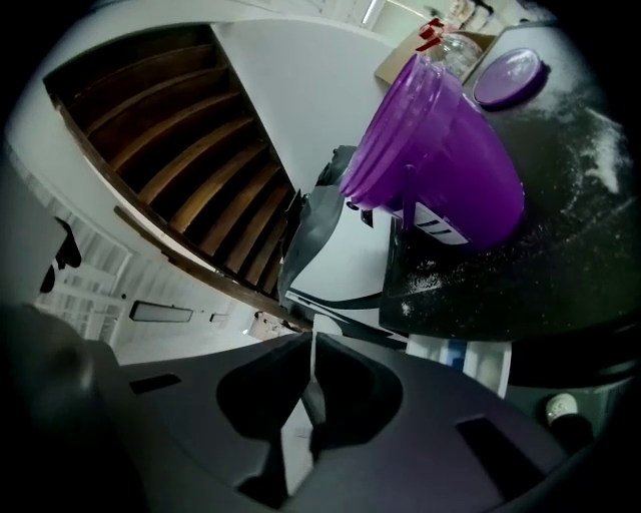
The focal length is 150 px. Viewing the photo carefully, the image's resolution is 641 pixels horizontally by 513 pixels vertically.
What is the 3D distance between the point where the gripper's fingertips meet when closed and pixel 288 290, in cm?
51.4

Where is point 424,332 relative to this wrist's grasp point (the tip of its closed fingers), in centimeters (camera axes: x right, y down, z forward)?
(14.2, 3.8, 5.0)

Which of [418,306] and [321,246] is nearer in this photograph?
[418,306]

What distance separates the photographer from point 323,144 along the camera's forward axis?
1.205 m

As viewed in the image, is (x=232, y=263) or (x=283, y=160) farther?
(x=283, y=160)

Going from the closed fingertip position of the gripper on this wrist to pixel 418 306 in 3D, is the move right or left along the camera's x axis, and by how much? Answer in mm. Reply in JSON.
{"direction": "right", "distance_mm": 148}

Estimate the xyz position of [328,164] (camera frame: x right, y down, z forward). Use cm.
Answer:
(9.8, -82.8, 118.8)

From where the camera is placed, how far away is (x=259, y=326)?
15.880ft

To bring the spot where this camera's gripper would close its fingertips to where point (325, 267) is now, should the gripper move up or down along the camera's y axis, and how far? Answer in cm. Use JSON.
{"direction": "up", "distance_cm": 3.0}

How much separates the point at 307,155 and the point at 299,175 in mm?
273

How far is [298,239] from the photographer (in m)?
0.489

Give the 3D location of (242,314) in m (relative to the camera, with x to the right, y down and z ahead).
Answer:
(-2.598, 1.911, 4.859)

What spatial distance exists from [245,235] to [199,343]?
348.0cm

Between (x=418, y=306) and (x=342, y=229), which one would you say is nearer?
(x=418, y=306)

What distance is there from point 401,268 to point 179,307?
3010 millimetres

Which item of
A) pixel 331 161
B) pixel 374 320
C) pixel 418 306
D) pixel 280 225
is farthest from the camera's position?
pixel 280 225

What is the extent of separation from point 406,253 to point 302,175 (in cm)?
164.2

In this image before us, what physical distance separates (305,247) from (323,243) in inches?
2.25

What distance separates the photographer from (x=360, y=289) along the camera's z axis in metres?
0.501

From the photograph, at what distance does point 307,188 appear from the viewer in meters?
1.716

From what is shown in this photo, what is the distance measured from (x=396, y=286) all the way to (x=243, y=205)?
1305 millimetres

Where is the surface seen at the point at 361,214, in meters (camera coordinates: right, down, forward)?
(0.160, -0.162, 0.521)

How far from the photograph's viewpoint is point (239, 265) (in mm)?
1222

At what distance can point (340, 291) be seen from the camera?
52.9 centimetres

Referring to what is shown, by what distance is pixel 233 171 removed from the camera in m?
1.007

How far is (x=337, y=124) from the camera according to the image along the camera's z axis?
1019mm

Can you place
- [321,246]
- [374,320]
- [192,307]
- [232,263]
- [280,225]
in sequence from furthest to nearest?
[192,307]
[280,225]
[232,263]
[374,320]
[321,246]
